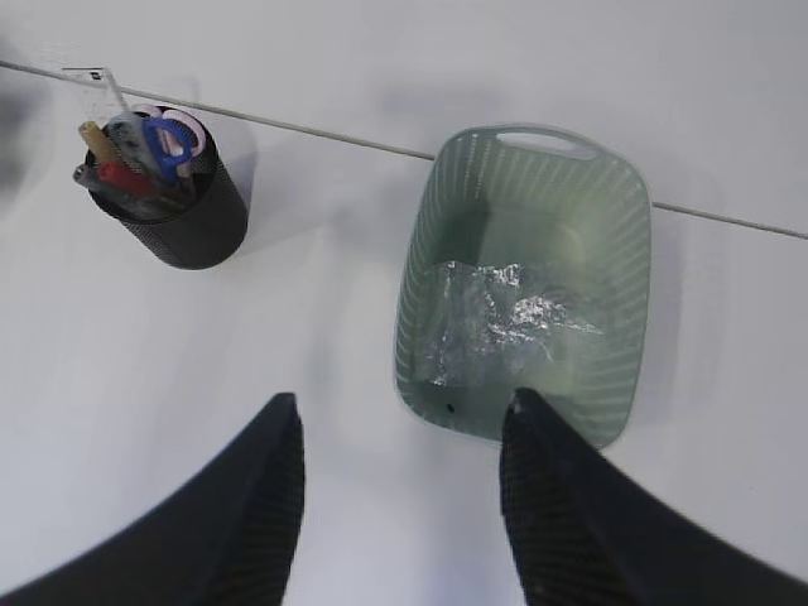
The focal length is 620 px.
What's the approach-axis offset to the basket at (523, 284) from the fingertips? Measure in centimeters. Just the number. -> 30
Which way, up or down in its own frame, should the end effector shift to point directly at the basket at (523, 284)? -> down
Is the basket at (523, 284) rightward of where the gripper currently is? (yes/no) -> Yes
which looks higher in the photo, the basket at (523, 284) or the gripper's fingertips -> The basket at (523, 284)
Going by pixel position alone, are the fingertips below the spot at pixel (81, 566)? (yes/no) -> No
